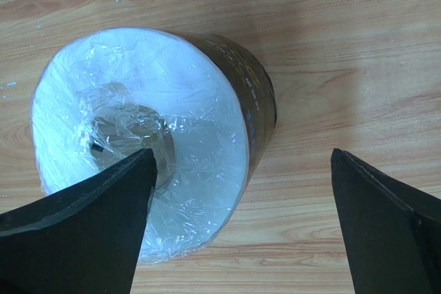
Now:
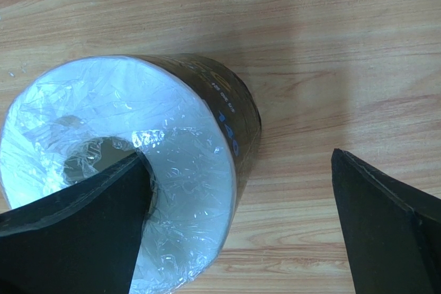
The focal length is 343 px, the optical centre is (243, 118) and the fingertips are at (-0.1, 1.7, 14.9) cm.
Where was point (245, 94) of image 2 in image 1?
[270, 93]
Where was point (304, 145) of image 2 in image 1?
[335, 142]
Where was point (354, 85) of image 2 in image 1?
[384, 82]
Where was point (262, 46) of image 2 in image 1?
[293, 46]
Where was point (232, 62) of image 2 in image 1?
[263, 61]
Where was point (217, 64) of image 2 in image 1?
[252, 59]
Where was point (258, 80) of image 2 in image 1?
[289, 79]
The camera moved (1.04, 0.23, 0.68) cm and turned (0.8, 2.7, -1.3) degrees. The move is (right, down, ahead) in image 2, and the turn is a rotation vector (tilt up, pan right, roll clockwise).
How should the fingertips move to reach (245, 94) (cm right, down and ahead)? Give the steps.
Same point in image 1: (270, 93)
Lens distortion: small
Without the rotation = (270, 93) rotated by (-0.8, -2.7, 1.3) degrees = (254, 98)
Disparity in x = 254 - 245 = 9 px, too small to triangulate
Depth ≈ 21.1 cm
Right of the camera = (x - centre x) · depth / focal length = (245 - 243) · 21.1 / 343 = 0.1 cm
Down from the camera = (y - centre y) · depth / focal length = (94 - 118) · 21.1 / 343 = -1.5 cm
Offset = (right, down, depth) - fingertips = (0.1, -1.5, 21.1) - (-0.1, 1.7, 14.9) = (0.2, -3.2, 6.2) cm
If I closed now, would that point be between the fingertips? no
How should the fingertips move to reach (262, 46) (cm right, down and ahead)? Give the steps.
Same point in image 1: (293, 46)
Lens distortion: small
Without the rotation = (293, 46) rotated by (-0.8, -2.7, 1.3) degrees = (278, 52)
Disparity in x = 278 - 262 = 16 px
Pixels from centre = 278 - 243 = 35 px
Depth = (focal length · move right - pixels from centre · move ahead) / disparity = (343 · 1.04 - 35 · 0.68) / 16 = (356.72 - 23.8) / 16 = 332.92 / 16 = 20.8 cm
Right of the camera = (x - centre x) · depth / focal length = (262 - 243) · 20.8 / 343 = 1.2 cm
Down from the camera = (y - centre y) · depth / focal length = (46 - 118) · 20.8 / 343 = -4.4 cm
Offset = (right, down, depth) - fingertips = (1.2, -4.4, 20.8) - (-0.1, 1.7, 14.9) = (1.3, -6.1, 5.9) cm
If I closed now, would that point be between the fingertips? no
